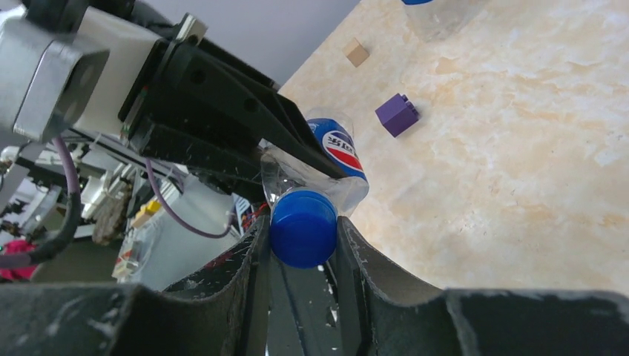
Prompt: quick one: in the image, would the purple cube at [398, 115] go down or up to get to the bottle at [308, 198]?
Response: down

Prompt: Is the purple cube at [398, 115] positioned nearer to the camera than the bottle, or farther away from it? Answer with closer or farther.
Response: farther

Prompt: For grasp planning: is the width of the purple cube at [398, 115] less than 97 millimetres?
Response: Yep

